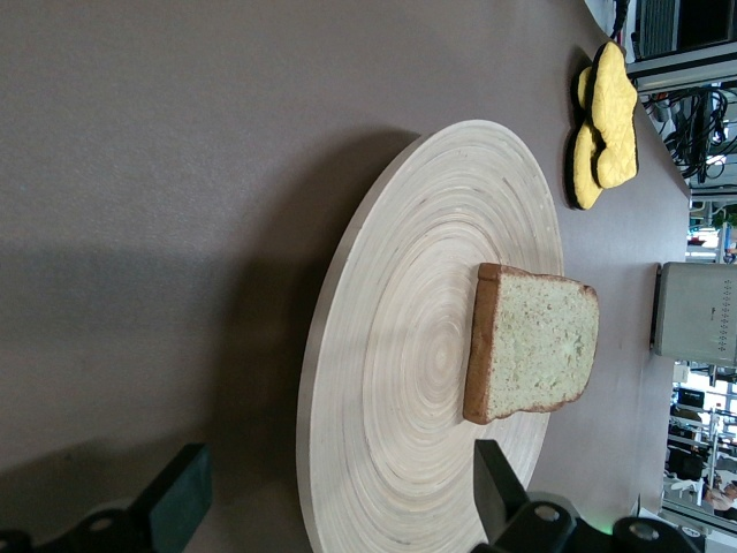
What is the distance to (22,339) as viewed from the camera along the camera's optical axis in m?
0.135

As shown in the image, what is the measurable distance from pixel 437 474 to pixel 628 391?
806mm

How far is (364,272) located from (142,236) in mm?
94

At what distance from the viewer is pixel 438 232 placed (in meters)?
0.279

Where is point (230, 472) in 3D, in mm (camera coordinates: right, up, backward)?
(-62, -84, -196)

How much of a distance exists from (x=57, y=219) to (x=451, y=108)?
0.259 meters

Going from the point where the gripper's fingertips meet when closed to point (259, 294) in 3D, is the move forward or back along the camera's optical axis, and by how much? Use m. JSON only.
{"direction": "forward", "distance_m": 0.037}

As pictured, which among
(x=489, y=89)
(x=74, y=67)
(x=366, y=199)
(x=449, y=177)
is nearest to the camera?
(x=74, y=67)

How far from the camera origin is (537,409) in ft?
1.172

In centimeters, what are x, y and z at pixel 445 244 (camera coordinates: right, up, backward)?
(4.7, 2.4, -29.0)

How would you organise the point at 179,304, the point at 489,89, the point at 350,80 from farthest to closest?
the point at 489,89, the point at 350,80, the point at 179,304

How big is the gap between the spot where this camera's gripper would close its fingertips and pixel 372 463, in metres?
0.092

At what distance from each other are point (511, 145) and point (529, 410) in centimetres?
20.3

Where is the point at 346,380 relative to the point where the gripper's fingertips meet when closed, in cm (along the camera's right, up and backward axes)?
(-0.2, 1.5, -5.0)

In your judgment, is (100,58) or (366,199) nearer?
(100,58)

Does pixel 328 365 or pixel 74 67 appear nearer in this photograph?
pixel 74 67

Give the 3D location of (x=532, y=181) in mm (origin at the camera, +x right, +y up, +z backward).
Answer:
(121, 75, -334)

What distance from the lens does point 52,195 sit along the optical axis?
0.138m

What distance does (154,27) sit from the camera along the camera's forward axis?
158 millimetres

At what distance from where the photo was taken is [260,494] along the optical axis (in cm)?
21.0

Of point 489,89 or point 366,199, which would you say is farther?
point 489,89

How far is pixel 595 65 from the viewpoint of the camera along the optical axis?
0.496 m

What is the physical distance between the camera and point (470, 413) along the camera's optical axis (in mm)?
330

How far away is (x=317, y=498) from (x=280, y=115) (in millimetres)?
168

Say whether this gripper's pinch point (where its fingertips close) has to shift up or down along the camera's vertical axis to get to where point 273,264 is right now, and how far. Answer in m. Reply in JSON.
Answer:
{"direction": "up", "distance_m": 0.070}

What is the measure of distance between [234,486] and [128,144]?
14.8 centimetres

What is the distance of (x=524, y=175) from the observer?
0.326 meters
